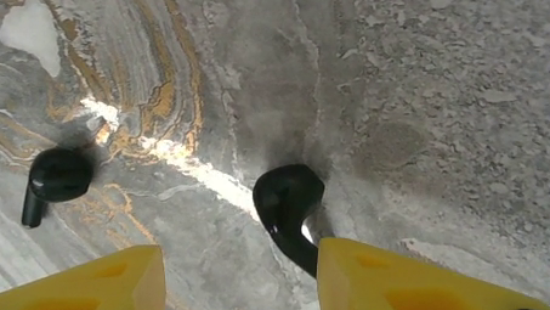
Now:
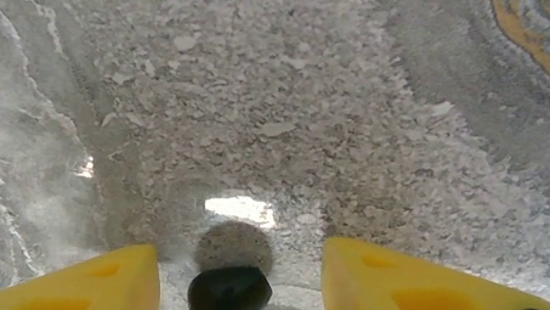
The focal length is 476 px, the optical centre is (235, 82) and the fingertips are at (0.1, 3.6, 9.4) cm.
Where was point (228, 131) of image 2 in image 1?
[452, 89]
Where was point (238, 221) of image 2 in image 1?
[432, 174]
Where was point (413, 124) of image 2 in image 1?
out of view
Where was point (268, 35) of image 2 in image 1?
[518, 11]
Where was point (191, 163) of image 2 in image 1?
[408, 109]
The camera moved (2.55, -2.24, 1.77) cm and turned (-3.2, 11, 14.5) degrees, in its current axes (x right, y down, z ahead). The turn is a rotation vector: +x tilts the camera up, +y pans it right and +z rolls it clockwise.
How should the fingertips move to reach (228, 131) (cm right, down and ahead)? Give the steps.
Same point in image 1: (452, 89)
Lens distortion: small
Without the rotation = (452, 89) rotated by (3.2, -11, -14.5) degrees = (343, 23)
Shift in x = 343 - 228 = 115 px
Pixels from centre = 343 - 235 = 108 px
Depth = (focal length * move right - pixels from centre * move ahead) / shift = (476 * 2.55 - 108 * 1.77) / 115 = (1213.8 - 191.16) / 115 = 1022.64 / 115 = 8.9 cm
Right of the camera = (x - centre x) * depth / focal length = (228 - 235) * 8.9 / 476 = -0.1 cm
Down from the camera = (y - centre y) * depth / focal length = (131 - 82) * 8.9 / 476 = 0.9 cm
From the fingertips = (right, down, depth) - fingertips = (-0.1, 0.9, 8.9) - (0.1, 3.6, 9.4) = (-0.2, -2.7, -0.5) cm
Between the fingers? no
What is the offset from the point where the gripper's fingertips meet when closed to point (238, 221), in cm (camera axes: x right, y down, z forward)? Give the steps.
Same point in image 1: (432, 174)
Lens distortion: small
Without the rotation = (432, 174) rotated by (3.2, -11, -14.5) degrees = (344, 105)
Shift in y = 105 - 221 = -116 px
Pixels from centre = 105 - 82 = 23 px
Depth = (focal length * move down - pixels from centre * move ahead) / shift = (476 * (-2.24) - 23 * 1.77) / (-116) = (-1066.24 - 40.71) / (-116) = -1106.95 / (-116) = 9.5 cm
Right of the camera = (x - centre x) * depth / focal length = (238 - 235) * 9.5 / 476 = 0.1 cm
Down from the camera = (y - centre y) * depth / focal length = (221 - 82) * 9.5 / 476 = 2.8 cm
From the fingertips = (right, down, depth) - fingertips = (0.1, 2.8, 9.5) - (0.1, 3.6, 9.4) = (0.0, -0.8, 0.1) cm
Between the fingers? maybe
